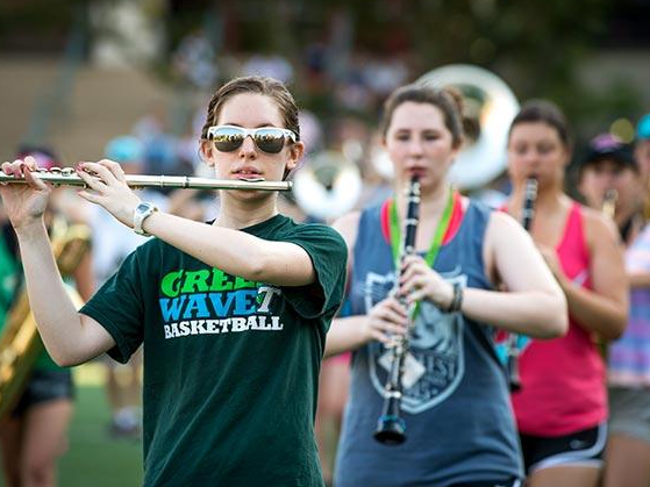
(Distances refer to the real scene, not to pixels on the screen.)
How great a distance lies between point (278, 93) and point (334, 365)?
1433cm

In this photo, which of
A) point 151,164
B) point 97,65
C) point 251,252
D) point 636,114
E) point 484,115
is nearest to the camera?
point 251,252

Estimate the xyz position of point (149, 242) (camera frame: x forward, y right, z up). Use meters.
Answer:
(8.55, -0.49, 0.00)

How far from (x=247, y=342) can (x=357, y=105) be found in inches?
1488

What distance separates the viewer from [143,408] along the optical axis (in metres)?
8.47

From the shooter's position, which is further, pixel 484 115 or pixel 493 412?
pixel 484 115

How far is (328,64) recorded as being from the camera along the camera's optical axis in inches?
1887

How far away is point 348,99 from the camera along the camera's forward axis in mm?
46048

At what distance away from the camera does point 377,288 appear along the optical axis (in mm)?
11068

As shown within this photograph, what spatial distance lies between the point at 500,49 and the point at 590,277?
30034 millimetres

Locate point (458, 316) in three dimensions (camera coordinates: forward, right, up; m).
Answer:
(10.84, 0.47, -0.26)

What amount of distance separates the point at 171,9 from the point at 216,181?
47.8 meters

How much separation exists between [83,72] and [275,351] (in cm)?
4655

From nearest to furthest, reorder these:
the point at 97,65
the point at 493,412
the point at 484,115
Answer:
the point at 493,412 → the point at 484,115 → the point at 97,65

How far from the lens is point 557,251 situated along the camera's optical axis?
13.0 meters

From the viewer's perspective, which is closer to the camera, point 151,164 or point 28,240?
point 28,240

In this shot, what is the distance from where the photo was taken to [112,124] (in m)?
52.3

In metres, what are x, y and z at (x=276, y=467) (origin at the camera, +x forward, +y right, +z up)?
(8.07, -0.13, -0.59)

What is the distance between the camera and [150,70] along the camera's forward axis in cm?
4623

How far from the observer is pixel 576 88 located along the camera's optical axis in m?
42.4

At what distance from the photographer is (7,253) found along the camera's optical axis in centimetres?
1758

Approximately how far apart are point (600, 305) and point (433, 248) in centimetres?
162

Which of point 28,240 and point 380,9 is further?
point 380,9
